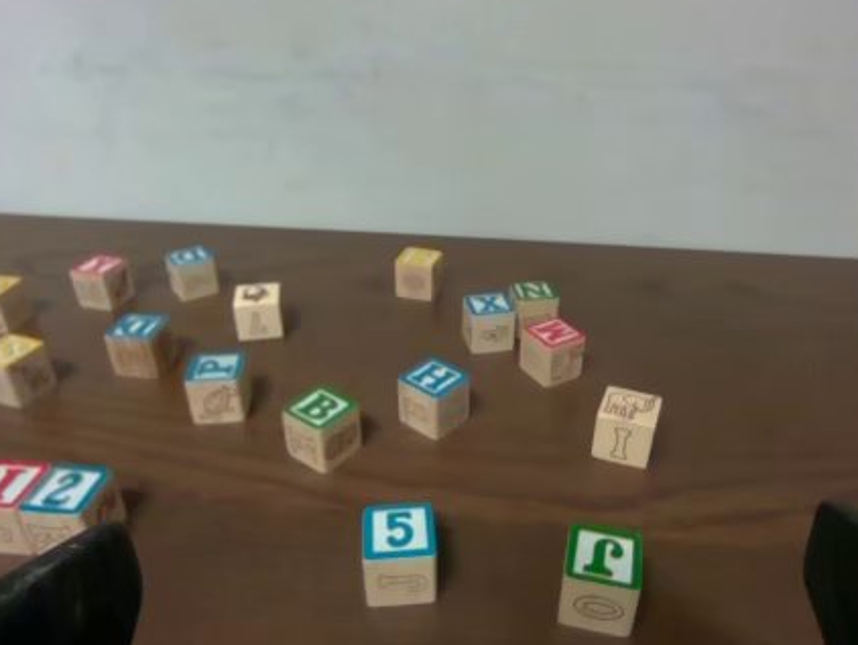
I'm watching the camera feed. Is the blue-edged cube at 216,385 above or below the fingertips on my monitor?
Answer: above
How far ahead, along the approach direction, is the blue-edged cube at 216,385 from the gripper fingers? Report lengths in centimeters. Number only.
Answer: 24.9
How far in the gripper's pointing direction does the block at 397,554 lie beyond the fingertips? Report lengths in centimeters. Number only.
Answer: 13.2
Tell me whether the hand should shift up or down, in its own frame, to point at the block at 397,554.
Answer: down
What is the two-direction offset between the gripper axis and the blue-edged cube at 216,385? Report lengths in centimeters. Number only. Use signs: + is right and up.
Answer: -13.6, -10.7
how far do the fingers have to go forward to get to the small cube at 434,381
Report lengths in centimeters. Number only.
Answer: 25.1
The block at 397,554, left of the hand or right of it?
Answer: left
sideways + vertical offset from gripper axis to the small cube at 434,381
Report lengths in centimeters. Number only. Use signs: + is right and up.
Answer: -1.4, -10.5
